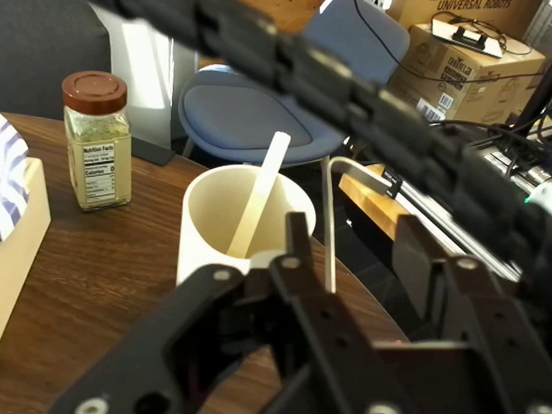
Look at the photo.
(1) I'm curious, which is larger in real life, the label or the spice jar?
Solution: the spice jar
(2) In camera terms, the target is the label near 100,151: what left/right, up/down and forward/back move should the white mug near 219,191 make to get there? [centimeters]
Solution: left by 9.6 centimetres; up by 3.0 centimetres; forward by 5.0 centimetres
(3) what move in the camera's directions, left/right, up/down and forward/back, gets the white mug near 219,191 to where the spice jar near 94,89 is? [centimeters]
Solution: left by 9.3 centimetres; up by 7.3 centimetres; forward by 3.1 centimetres
